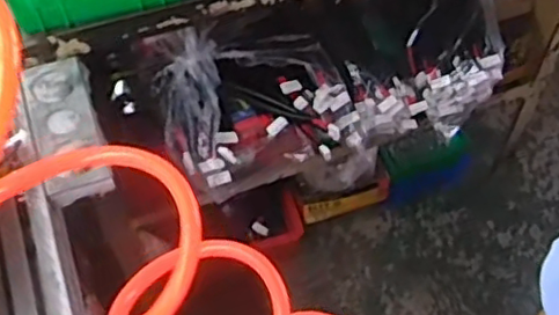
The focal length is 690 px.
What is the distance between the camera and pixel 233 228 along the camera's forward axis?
131.8 cm

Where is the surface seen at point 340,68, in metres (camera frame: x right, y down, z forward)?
(0.091, -0.130, 1.006)

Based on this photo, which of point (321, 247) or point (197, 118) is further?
point (321, 247)

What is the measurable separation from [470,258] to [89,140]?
957mm

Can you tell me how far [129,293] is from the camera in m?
0.34

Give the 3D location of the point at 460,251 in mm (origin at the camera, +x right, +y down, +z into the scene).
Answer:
(377, 196, 1434)

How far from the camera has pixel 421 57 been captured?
1.06 m

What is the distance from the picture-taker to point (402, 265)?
1429 mm

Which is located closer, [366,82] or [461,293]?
[366,82]

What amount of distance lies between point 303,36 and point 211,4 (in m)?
0.27

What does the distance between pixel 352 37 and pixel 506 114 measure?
2.656 feet

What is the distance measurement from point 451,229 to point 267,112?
0.65 m

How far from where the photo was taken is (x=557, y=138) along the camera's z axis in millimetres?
1604

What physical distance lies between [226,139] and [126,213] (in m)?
0.21

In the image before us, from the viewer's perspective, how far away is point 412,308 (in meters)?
1.37

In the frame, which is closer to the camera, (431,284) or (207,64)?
(207,64)

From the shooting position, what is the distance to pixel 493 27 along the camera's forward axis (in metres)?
1.04

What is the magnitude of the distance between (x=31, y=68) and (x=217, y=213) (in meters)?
0.67

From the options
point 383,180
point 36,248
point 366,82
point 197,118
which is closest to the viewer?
point 36,248

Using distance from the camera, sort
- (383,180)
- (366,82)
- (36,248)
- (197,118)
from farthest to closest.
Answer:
1. (383,180)
2. (366,82)
3. (197,118)
4. (36,248)

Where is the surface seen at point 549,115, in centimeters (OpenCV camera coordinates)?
(65.5, -10.0, 161.5)

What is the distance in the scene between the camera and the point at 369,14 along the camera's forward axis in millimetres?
1060

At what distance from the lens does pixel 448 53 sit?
1.03 m
